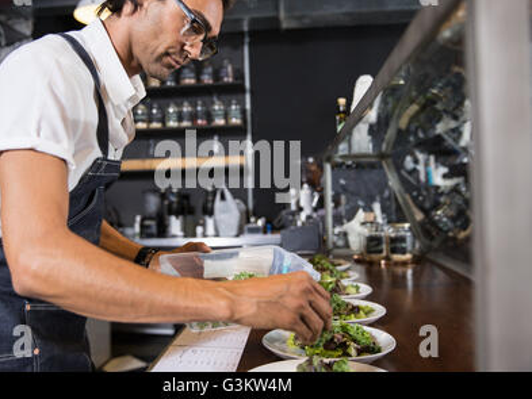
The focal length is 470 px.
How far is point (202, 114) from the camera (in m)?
4.701
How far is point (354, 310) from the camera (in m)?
1.280
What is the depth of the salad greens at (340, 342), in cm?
100.2
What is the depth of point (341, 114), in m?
1.875
